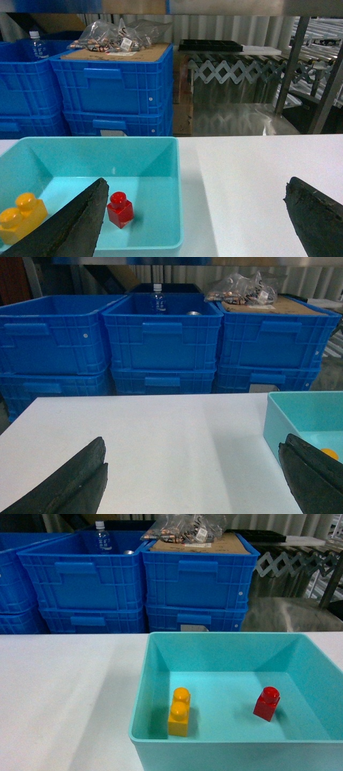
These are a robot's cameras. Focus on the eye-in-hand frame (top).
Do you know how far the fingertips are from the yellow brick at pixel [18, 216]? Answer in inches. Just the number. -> 13.4
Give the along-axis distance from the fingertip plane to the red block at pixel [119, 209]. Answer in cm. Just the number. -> 16.5
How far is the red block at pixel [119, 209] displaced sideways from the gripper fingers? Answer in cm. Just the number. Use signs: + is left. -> +10.1
